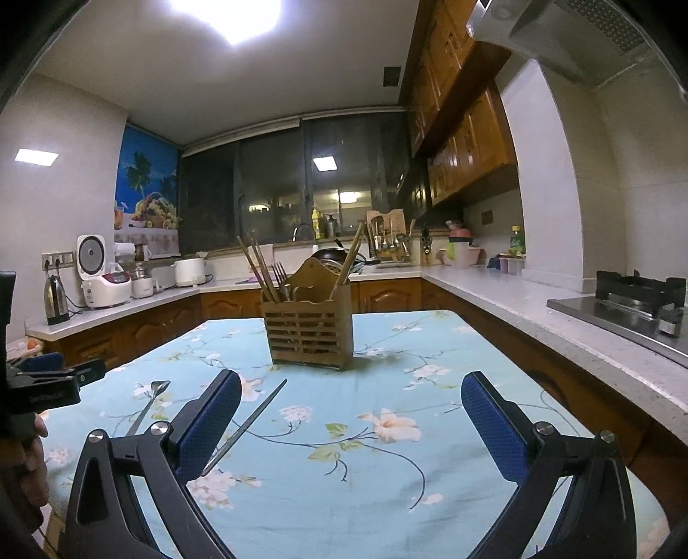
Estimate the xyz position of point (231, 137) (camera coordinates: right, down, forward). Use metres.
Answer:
(-1.146, -1.530, 2.053)

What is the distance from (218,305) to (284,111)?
1.761m

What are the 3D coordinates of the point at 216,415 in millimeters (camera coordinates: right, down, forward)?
(-48, 43, 80)

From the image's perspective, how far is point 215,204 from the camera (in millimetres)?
2192

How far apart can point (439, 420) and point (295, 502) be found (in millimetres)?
174

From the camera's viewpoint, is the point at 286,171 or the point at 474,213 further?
the point at 286,171

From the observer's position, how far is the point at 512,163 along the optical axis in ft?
2.585

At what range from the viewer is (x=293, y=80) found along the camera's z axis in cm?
148.9

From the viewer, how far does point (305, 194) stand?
2125mm

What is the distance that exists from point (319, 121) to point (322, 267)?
2.196m

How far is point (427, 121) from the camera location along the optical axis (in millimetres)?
1363

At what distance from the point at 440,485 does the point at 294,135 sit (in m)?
2.558

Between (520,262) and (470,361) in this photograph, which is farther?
(520,262)

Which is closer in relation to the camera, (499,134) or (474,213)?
(499,134)

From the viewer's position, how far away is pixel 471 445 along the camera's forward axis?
20.7 centimetres

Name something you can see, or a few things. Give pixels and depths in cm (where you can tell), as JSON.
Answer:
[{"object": "thin metal chopstick", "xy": [247, 424], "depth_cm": 27.4}, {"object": "gas hob", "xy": [637, 297]}]

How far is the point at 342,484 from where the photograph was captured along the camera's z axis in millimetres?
182

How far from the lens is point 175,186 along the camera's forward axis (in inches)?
81.79
